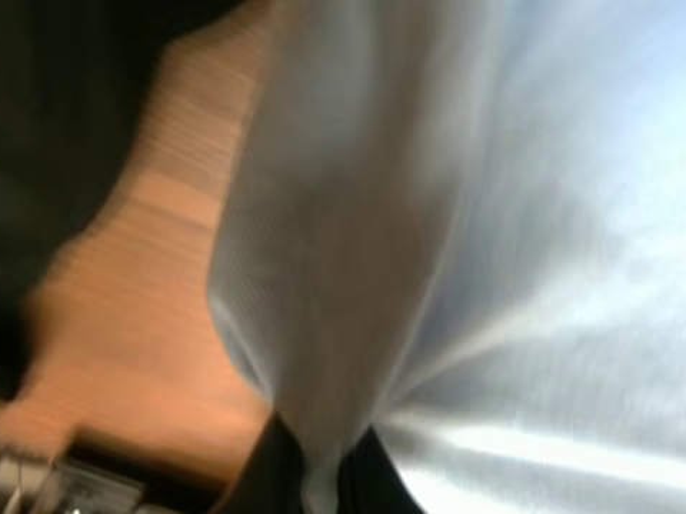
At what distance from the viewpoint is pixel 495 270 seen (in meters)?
0.13

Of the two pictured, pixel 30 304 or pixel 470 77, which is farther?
pixel 30 304

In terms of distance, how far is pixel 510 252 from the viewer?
0.13 meters

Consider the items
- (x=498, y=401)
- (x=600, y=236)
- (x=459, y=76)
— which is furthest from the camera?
(x=498, y=401)

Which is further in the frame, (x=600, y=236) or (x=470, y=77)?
(x=600, y=236)

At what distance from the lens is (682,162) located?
0.375 ft

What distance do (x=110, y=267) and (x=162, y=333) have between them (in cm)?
3.6

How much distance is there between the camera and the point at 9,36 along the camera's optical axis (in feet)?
0.34

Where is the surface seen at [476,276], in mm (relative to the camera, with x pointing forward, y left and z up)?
(135, -38, -6)

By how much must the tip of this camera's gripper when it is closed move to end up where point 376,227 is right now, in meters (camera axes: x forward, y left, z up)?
(0.032, -0.014, 0.042)

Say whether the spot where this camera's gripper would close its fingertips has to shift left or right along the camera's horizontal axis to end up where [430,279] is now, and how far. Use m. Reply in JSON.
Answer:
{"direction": "right", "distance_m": 0.030}

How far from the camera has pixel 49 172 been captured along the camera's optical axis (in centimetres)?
13.1

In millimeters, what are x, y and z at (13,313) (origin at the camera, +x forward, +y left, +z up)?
(181, 133, -23)

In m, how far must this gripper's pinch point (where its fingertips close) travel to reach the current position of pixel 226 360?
0.10

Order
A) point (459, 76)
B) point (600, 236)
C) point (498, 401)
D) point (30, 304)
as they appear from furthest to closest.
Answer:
point (30, 304) > point (498, 401) > point (600, 236) > point (459, 76)

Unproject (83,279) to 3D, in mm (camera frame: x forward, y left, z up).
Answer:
(170, 98, -8)

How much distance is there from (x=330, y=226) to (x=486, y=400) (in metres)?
0.09

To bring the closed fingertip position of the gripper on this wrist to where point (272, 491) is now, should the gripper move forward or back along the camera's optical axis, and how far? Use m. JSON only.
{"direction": "back", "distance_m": 0.036}

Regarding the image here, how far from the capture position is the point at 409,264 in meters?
0.13

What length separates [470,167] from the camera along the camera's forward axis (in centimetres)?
11.9

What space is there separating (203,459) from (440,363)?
16.9 cm

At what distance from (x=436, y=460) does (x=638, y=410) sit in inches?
2.82

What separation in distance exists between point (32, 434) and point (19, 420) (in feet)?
0.05

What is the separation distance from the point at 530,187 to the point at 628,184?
0.02m

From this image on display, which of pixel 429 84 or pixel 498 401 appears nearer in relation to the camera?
pixel 429 84

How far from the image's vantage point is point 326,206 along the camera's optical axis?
0.408ft

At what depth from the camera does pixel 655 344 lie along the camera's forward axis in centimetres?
14.8
